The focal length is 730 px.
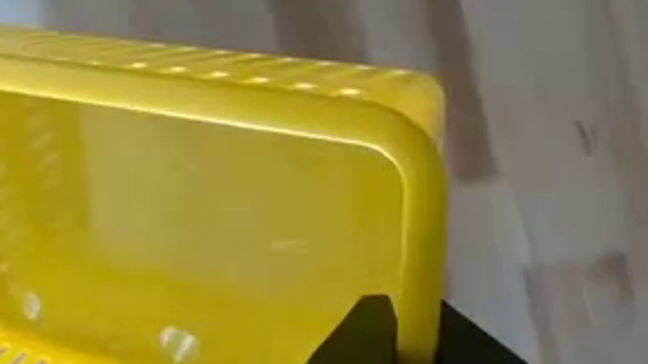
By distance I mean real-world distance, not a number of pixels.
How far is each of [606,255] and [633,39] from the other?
8.8cm

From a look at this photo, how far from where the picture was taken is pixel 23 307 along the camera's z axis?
202mm

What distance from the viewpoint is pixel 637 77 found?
281mm

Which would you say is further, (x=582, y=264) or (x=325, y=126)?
(x=582, y=264)

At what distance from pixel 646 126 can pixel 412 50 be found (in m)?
0.10

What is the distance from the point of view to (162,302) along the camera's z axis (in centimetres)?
18.5

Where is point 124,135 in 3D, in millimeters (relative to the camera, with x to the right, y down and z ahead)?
(-48, -11, 175)

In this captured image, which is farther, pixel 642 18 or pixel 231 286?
pixel 642 18

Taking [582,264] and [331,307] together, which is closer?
[331,307]

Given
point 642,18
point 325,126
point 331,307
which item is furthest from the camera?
point 642,18

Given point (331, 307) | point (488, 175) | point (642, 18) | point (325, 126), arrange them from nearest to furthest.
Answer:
point (325, 126) < point (331, 307) < point (642, 18) < point (488, 175)

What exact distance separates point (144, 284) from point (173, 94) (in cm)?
10.6

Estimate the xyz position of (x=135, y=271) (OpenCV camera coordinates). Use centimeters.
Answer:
(-4.8, 2.3, 18.6)

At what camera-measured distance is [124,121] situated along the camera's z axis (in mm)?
174

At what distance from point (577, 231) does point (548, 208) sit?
0.01m

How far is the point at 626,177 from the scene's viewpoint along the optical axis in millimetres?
288

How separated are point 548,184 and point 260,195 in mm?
173

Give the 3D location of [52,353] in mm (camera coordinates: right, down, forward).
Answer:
(-74, 47, 198)

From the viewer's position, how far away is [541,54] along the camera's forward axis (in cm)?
29.4

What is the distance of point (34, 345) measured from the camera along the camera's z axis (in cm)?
20.0

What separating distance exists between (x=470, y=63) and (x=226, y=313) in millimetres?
175

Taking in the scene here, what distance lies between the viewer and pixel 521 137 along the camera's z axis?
302 mm

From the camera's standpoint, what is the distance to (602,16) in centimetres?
28.3
